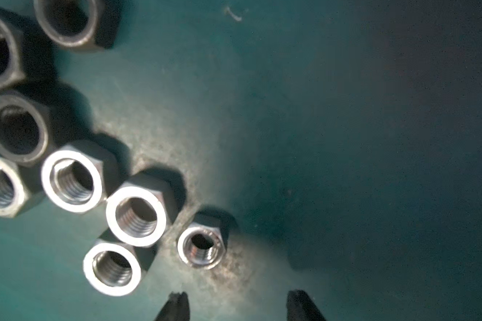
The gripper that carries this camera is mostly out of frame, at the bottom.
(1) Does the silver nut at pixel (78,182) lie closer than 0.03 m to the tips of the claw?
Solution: no
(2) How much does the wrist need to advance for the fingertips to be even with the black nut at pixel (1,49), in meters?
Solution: 0.033
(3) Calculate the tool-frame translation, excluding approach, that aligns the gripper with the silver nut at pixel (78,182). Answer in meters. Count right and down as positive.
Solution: (-0.067, -0.042)
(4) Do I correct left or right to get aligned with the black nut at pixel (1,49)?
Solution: left
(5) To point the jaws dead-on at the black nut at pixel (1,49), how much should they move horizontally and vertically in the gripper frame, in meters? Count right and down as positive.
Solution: (-0.086, -0.087)
